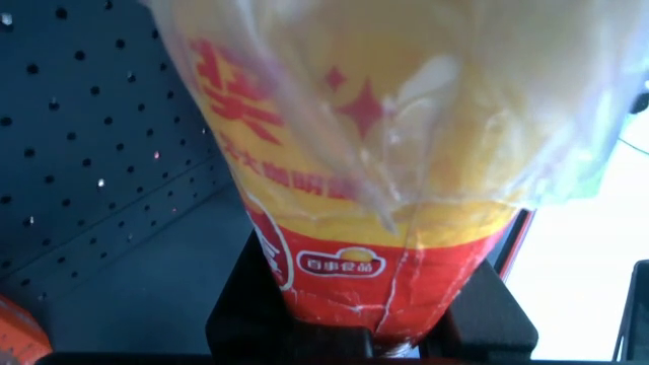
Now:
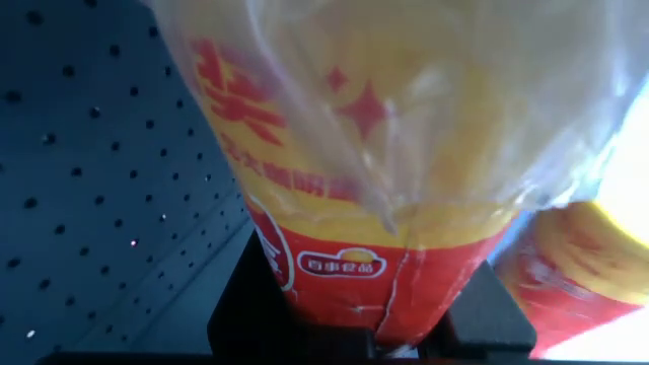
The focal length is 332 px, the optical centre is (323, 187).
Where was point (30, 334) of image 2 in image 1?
[99, 186]
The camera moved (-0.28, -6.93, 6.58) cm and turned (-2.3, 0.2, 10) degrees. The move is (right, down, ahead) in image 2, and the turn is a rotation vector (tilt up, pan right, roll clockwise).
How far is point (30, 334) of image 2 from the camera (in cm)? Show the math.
Match in image 1: (99, 186)
Lens distortion: small
With the camera's turn undone = (99, 186) rotated by (2.3, -0.2, -10) degrees = (100, 212)
Disparity in y = 212 - 334 = -122 px
Pixels from centre = 212 - 187 = 25 px
Depth = (focal length * move down - pixels from centre * move ahead) / disparity = (332 * (-6.93) - 25 * 6.58) / (-122) = (-2300.76 - 164.5) / (-122) = -2465.26 / (-122) = 20.2 cm
